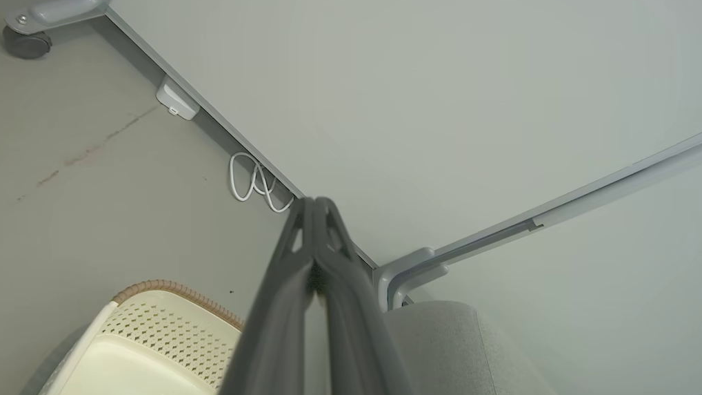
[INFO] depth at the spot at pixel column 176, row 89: 706 millimeters
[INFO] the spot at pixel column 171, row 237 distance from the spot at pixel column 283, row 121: 332 millimeters
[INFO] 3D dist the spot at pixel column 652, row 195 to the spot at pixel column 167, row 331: 999 millimeters
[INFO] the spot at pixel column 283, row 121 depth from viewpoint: 734 millimeters
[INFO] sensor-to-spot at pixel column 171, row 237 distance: 581 millimeters
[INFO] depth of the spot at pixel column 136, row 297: 359 millimeters
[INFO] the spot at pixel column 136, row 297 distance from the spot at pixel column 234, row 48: 496 millimeters
